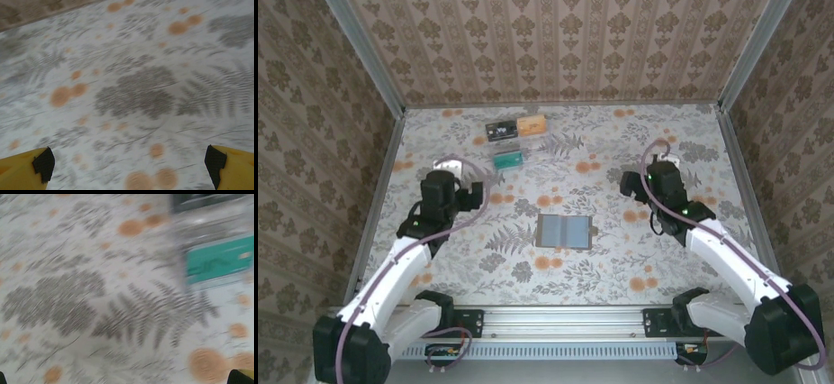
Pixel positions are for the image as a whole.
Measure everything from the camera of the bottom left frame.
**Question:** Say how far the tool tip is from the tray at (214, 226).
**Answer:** About 12.9 in.

